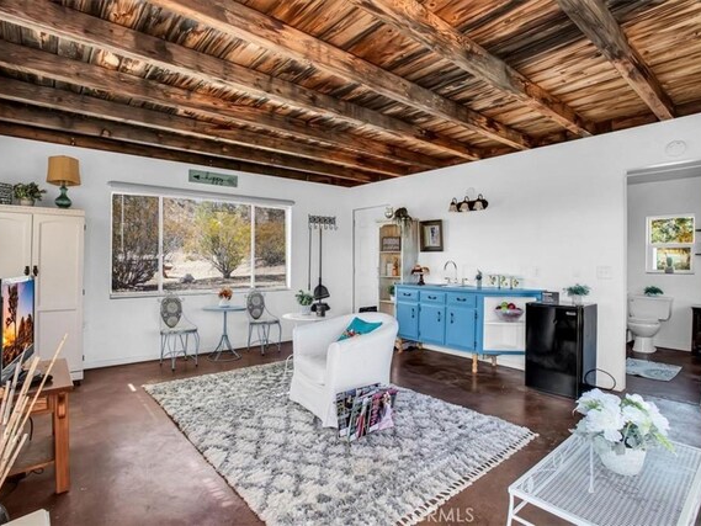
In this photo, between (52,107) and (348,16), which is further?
(52,107)

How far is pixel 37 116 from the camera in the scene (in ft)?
12.0

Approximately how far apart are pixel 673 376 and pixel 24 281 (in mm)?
6126

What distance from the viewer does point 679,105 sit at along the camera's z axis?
3636 mm

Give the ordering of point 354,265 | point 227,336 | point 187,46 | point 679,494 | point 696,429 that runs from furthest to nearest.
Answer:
point 354,265 → point 227,336 → point 696,429 → point 187,46 → point 679,494

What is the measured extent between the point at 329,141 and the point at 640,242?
5004 mm

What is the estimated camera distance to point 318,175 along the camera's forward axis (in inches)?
255

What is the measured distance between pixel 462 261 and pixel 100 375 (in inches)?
184

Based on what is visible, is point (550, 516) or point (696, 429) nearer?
point (550, 516)

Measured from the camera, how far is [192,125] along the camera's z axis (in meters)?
3.92

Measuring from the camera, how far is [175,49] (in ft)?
8.28

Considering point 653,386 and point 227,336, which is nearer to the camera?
point 653,386

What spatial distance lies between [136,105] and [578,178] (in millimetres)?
4568

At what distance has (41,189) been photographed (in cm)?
420

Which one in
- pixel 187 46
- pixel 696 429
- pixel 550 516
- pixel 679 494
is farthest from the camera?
pixel 696 429

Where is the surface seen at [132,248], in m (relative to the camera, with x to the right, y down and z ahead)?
(-2.78, -0.19, 4.89)

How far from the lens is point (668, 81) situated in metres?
3.15

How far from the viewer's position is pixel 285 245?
248 inches

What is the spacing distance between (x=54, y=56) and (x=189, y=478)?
298 centimetres

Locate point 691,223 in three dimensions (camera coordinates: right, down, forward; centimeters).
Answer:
(472, -55, 550)

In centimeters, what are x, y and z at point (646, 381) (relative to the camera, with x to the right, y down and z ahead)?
(322, 129, 432)

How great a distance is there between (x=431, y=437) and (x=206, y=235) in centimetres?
408

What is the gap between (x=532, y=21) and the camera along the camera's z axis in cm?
235
